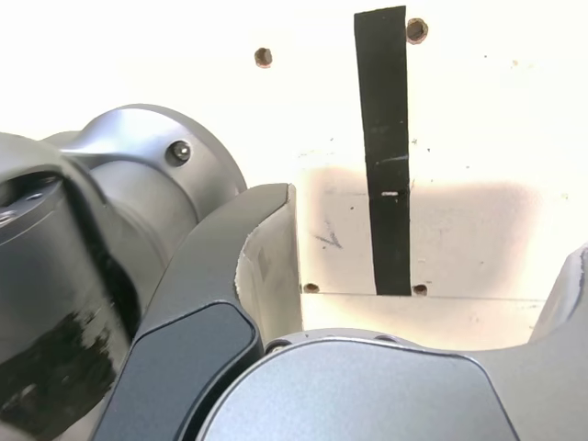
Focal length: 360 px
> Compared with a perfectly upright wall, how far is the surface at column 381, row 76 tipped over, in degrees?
approx. 89°
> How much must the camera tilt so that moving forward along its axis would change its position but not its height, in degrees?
approx. 56°
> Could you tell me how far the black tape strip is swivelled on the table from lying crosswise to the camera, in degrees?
approx. 80°
